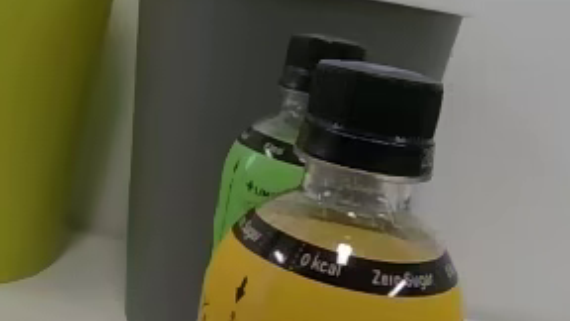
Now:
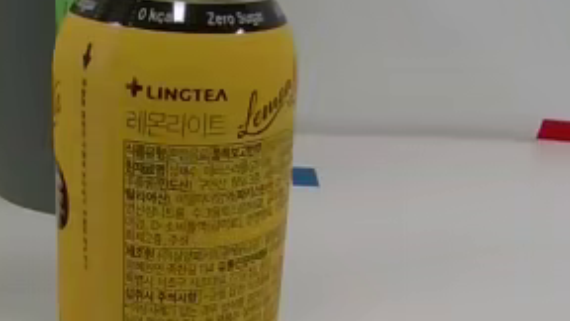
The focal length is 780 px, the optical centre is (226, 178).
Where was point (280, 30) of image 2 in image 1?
[449, 294]
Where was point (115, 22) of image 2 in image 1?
[276, 261]
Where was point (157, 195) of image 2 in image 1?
out of view
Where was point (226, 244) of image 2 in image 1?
out of view
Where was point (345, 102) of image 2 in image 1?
[503, 291]
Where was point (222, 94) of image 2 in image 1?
out of view
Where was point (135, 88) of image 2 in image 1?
out of view
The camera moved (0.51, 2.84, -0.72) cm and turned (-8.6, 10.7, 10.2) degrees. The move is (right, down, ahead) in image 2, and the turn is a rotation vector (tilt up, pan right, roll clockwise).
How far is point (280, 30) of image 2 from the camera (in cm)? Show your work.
Match in image 1: (449, 294)
Lens distortion: small
With the camera's turn undone = (449, 294) rotated by (8.6, -10.7, -10.2) degrees = (303, 148)
Shift in y = 148 − 30 = 118 px
Pixels from centre = 148 − 178 = -30 px
Depth = (focal length × move down − pixels from centre × move ahead) / shift = (780 × 2.84 − (-30) × (-0.72)) / 118 = (2215.2 − 21.6) / 118 = 2193.6 / 118 = 18.6 cm
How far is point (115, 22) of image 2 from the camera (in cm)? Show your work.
Match in image 1: (276, 261)
Lens distortion: small
With the camera's turn undone = (276, 261) rotated by (8.6, -10.7, -10.2) degrees = (134, 147)
Shift in y = 147 − 22 = 125 px
Pixels from centre = 147 − 178 = -31 px
Depth = (focal length × move down − pixels from centre × move ahead) / shift = (780 × 2.84 − (-31) × (-0.72)) / 125 = (2215.2 − 22.32) / 125 = 2192.88 / 125 = 17.5 cm
